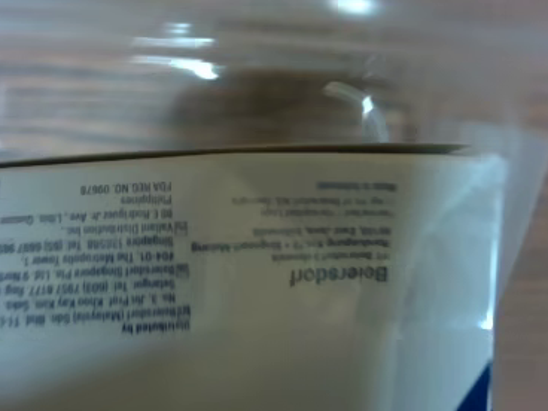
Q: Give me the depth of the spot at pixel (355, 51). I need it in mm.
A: 165 millimetres
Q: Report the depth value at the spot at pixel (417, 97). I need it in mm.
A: 170 millimetres
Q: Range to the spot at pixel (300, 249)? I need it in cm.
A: 6.1 centimetres
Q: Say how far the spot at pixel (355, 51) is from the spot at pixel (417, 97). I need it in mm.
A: 27 millimetres
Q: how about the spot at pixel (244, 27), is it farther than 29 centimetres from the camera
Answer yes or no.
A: no
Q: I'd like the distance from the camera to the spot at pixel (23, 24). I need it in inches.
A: 6.3 inches
